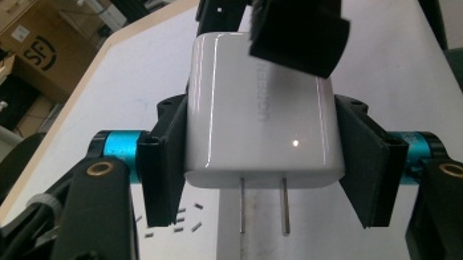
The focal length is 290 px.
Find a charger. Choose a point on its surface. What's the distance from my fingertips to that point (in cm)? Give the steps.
Where the fingertips would meet: at (258, 133), depth: about 11.4 cm
Charger: at (263, 142), depth: about 8.6 cm
Forward = object depth - fingertip depth = 8.6 - 11.4 = -2.8 cm
Right of the fingertips: about -0.1 cm
Down from the fingertips: about 0.1 cm
Total distance = sqrt(forward^2 + right^2 + down^2) = sqrt((-2.8)^2 + (-0.1)^2 + 0.1^2) = 2.8 cm
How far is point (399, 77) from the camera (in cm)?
21.1
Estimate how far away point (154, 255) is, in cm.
18.2
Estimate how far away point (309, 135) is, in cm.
8.7
